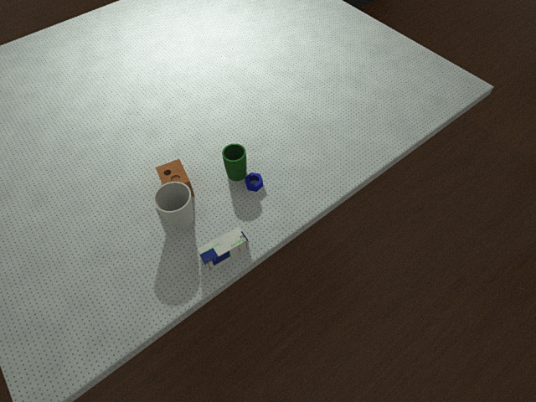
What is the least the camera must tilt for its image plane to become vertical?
approx. 56 degrees

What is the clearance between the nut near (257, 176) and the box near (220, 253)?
approx. 4.8 inches

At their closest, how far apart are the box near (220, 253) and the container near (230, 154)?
approx. 5.8 inches

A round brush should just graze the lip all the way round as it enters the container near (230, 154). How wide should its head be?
approx. 1.8 inches

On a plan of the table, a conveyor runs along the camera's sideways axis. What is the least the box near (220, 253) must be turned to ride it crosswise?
approx. 59 degrees

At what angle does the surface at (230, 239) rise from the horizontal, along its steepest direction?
approx. 0 degrees

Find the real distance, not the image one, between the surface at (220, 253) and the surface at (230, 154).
approx. 10.0 inches

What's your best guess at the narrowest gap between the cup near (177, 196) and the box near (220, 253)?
approx. 3.1 inches

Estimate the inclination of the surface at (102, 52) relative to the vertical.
approx. 90 degrees

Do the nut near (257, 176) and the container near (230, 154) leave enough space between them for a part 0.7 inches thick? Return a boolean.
false

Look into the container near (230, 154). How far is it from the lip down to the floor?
approx. 2.7 inches

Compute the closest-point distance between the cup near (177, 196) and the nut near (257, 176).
approx. 5.3 inches

